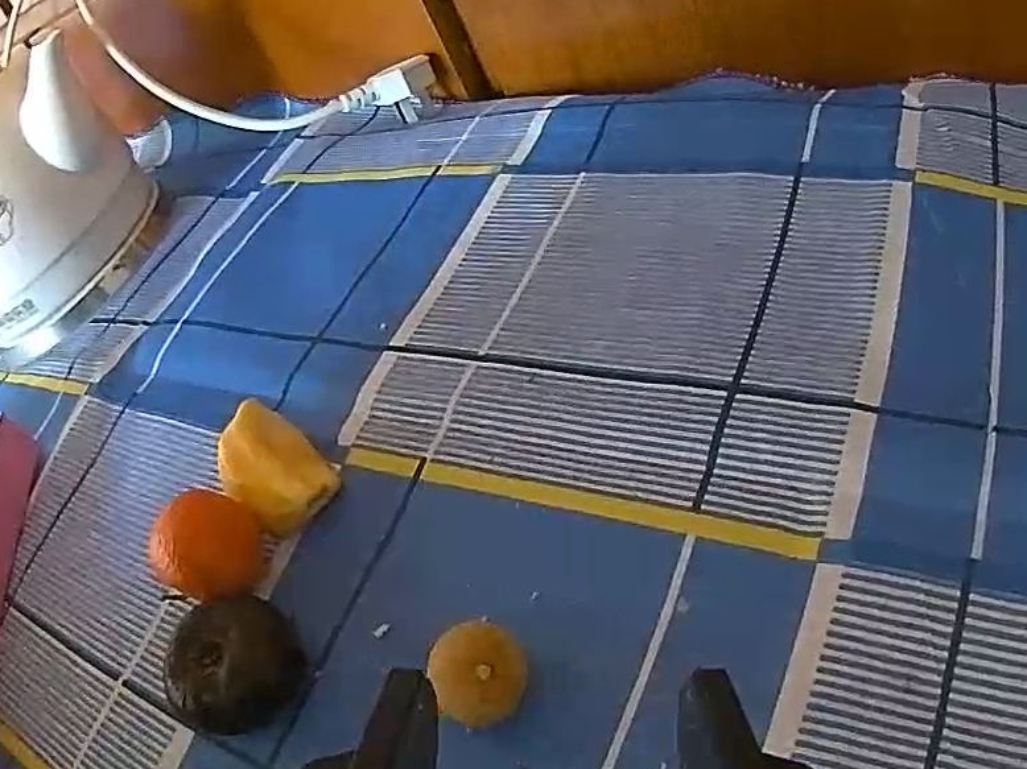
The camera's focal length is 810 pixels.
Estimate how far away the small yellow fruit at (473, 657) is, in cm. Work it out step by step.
Physical size ≈ 2.7 cm
Opposite edges: (462, 622), (495, 723)
Size in the image = √((495 - 462)² + (723 - 622)²) = 106 px
Distance from the camera = focal length × physical size / size in the image = 810 × 2.7 / 106 = 20.6 cm
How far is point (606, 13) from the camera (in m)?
0.35
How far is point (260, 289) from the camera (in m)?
0.35
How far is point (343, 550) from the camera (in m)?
0.26
